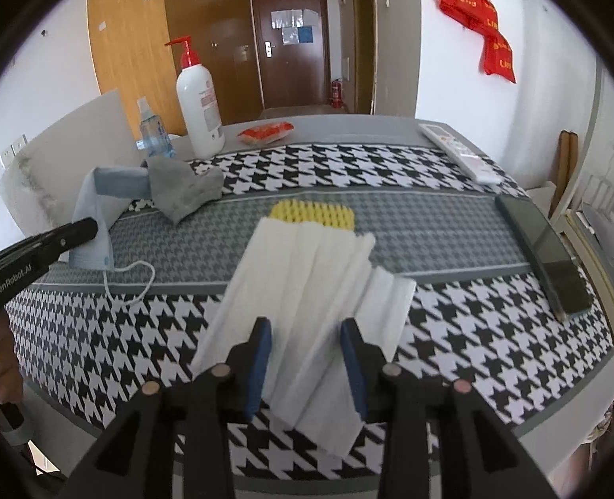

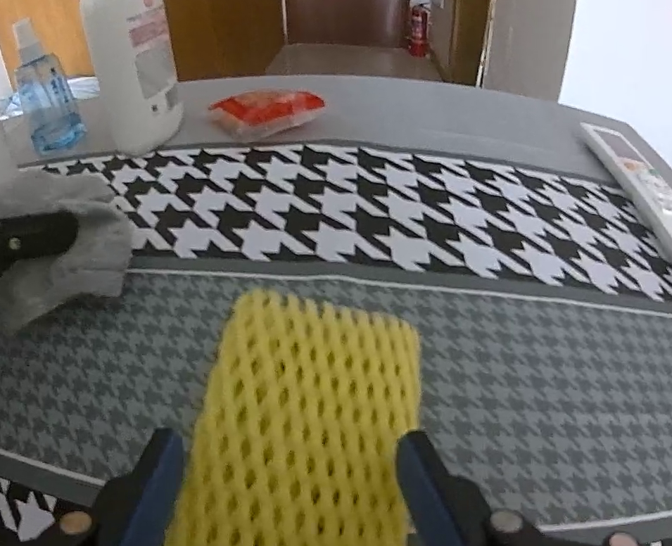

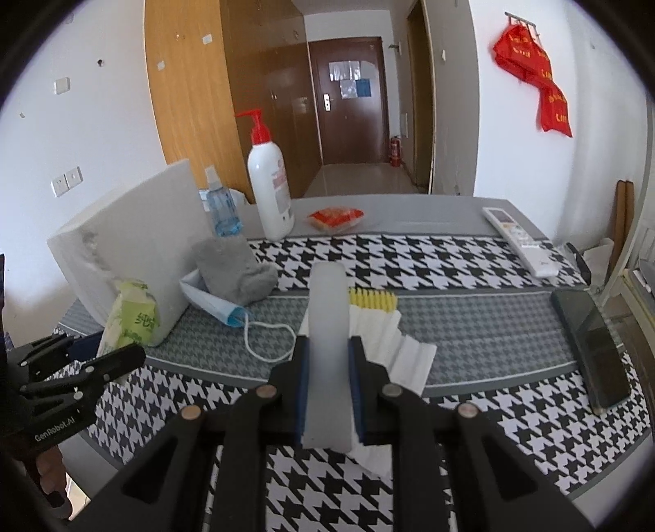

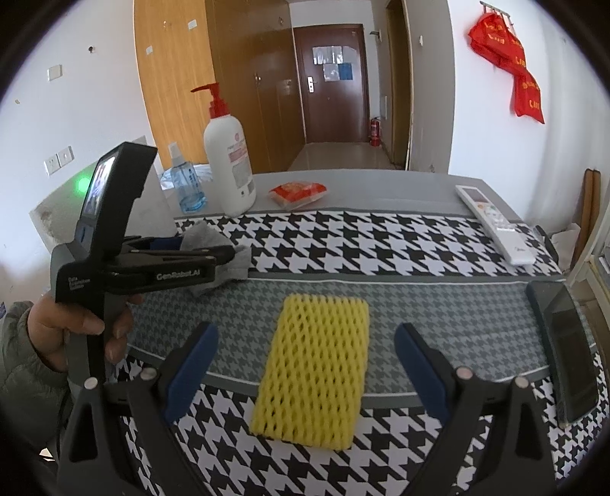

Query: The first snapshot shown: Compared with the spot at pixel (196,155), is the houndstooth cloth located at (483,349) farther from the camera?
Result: No.
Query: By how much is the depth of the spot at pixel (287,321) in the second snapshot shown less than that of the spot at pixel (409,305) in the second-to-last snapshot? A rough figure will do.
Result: 0.09 meters.
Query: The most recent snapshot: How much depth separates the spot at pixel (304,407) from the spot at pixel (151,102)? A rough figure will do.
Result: 0.91 meters.
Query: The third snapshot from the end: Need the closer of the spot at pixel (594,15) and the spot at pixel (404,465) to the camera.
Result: The spot at pixel (404,465).
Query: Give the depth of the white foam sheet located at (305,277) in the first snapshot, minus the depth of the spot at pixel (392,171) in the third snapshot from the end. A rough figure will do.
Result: -0.11 meters.
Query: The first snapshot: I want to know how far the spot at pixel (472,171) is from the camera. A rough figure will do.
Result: 0.24 meters.
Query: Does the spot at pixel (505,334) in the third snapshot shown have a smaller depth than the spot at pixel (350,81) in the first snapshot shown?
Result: Yes.
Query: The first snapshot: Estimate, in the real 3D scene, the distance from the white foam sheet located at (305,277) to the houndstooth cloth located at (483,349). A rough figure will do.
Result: 0.13 meters.
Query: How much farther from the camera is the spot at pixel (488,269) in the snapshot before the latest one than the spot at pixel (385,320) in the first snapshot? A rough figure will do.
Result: 0.14 meters.
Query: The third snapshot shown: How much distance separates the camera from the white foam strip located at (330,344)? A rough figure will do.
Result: 0.12 meters.
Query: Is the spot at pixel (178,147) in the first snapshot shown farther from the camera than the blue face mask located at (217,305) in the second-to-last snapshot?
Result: Yes.
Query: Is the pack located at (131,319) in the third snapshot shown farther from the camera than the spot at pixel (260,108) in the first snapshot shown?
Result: No.
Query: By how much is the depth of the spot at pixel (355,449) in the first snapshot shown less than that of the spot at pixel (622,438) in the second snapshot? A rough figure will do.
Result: 0.04 meters.
